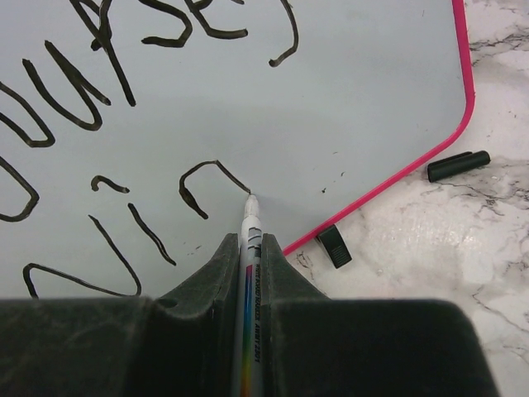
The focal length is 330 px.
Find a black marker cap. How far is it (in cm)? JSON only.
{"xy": [459, 166], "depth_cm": 22.4}
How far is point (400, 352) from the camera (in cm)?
3.1
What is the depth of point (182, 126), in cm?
15.8
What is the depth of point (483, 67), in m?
0.244
